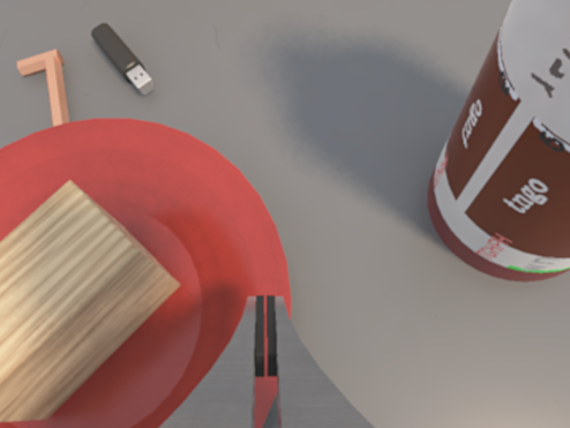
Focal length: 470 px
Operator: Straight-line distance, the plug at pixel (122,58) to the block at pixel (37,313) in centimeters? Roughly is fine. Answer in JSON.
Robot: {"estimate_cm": 14}
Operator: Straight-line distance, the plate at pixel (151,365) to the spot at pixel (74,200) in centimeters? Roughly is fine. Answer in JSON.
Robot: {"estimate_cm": 7}
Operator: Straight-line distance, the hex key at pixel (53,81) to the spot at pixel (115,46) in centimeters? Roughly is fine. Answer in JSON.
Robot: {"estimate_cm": 4}
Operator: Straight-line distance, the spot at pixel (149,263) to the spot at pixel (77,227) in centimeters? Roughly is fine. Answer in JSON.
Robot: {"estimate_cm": 3}
